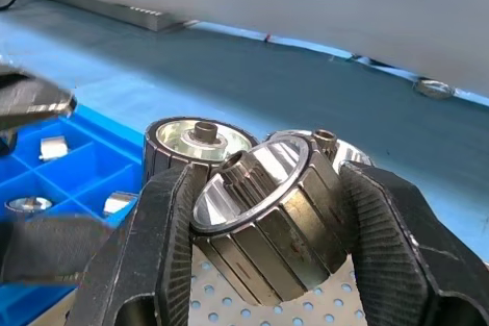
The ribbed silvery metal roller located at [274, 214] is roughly 3 centimeters across.
